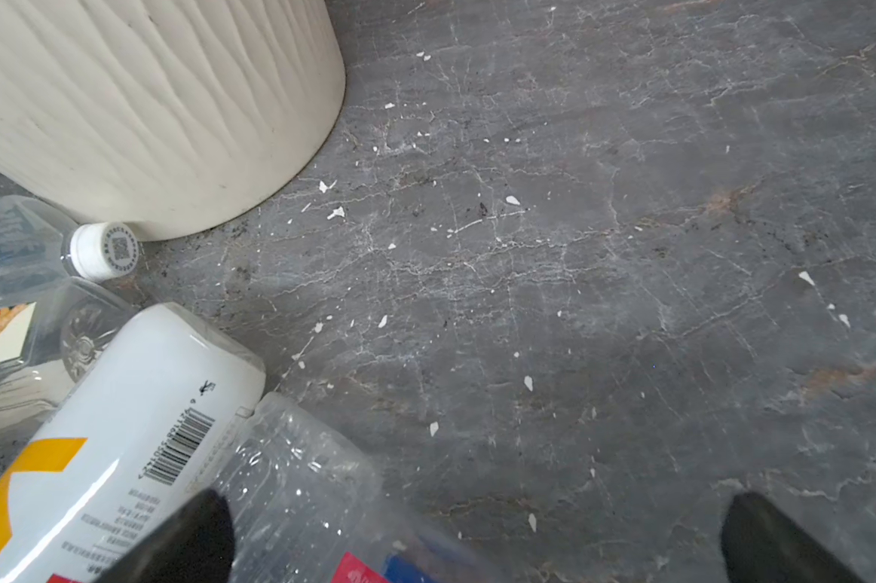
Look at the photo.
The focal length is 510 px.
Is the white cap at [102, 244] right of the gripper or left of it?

Left.

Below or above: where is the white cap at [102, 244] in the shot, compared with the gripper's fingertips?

Above.

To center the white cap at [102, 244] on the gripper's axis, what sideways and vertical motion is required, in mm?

201 millimetres to the left, 46 millimetres down.

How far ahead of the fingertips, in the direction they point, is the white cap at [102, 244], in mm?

181 millimetres.

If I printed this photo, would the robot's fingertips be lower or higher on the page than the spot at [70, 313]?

Lower.

